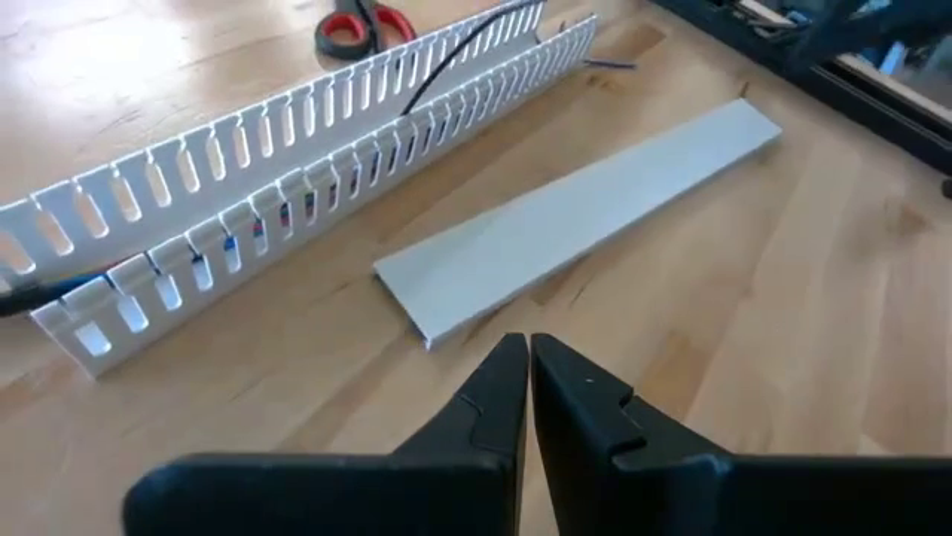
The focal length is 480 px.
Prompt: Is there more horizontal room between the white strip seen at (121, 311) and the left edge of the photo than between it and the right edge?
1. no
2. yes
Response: 1

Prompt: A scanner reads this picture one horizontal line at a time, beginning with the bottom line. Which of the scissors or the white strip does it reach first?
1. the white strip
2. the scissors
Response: 1

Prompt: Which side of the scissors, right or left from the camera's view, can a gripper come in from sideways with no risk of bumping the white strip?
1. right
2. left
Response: 1

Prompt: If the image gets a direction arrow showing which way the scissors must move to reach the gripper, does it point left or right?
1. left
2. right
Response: 2

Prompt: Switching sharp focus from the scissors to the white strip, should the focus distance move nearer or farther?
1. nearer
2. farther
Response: 1

